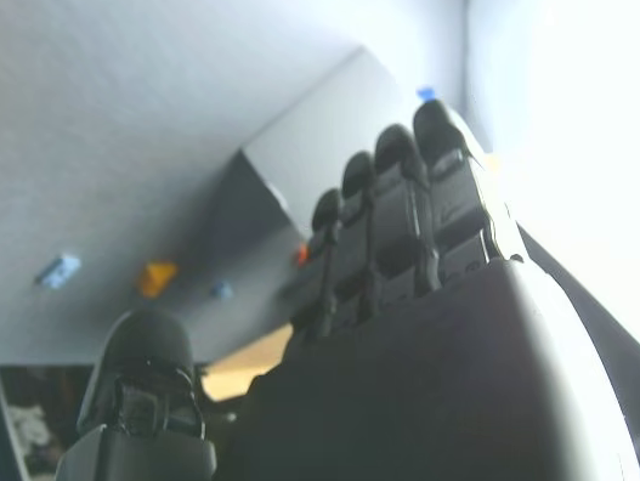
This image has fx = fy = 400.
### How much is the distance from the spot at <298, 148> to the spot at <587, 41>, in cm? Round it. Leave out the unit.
24

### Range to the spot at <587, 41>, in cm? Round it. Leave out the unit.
32

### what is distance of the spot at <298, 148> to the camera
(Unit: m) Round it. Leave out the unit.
0.34

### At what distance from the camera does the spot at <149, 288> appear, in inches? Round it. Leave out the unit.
17

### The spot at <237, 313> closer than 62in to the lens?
Yes

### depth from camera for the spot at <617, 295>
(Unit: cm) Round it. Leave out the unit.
52

